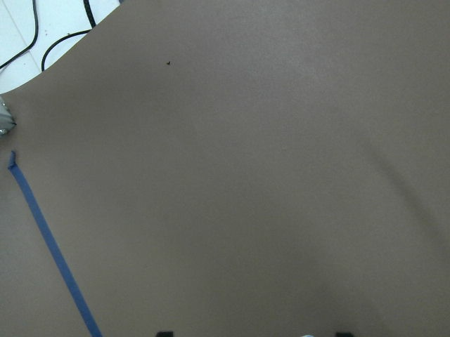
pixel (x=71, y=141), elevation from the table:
0.0 cm.
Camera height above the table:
25.2 cm.
